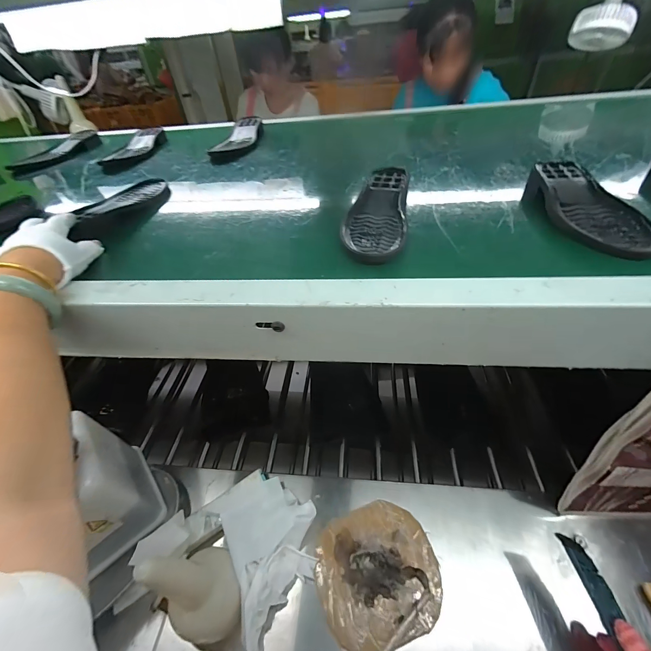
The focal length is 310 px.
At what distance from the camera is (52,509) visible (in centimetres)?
19.5

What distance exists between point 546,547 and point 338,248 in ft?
1.593

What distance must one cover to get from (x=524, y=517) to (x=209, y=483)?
1.910 ft

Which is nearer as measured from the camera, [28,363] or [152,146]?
[28,363]

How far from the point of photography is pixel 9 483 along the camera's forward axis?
0.183 meters

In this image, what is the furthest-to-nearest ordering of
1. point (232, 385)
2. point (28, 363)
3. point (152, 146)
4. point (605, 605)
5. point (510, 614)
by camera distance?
point (152, 146)
point (232, 385)
point (510, 614)
point (605, 605)
point (28, 363)

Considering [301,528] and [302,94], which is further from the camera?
[302,94]

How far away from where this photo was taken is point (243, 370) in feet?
1.996

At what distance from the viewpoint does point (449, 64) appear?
101.4 cm

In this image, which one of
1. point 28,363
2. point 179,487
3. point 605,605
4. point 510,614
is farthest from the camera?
point 179,487

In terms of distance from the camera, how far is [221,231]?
0.413m

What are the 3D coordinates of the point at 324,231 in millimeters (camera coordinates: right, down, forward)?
(-2, -117, 383)

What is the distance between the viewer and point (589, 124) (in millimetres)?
1036

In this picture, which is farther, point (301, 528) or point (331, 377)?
point (331, 377)

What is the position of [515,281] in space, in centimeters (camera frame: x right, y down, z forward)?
(16.9, -3.9, 27.3)

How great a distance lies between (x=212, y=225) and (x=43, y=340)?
24.3cm

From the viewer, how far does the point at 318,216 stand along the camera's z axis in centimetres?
41.6

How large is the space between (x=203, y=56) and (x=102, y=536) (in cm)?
216.5

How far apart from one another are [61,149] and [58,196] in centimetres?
61.8

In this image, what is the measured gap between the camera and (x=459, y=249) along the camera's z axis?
33.7 cm

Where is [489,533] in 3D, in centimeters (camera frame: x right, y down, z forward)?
(22.7, 28.8, 42.5)

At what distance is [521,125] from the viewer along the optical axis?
1.098 m

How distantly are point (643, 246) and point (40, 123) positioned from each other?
76.85 inches
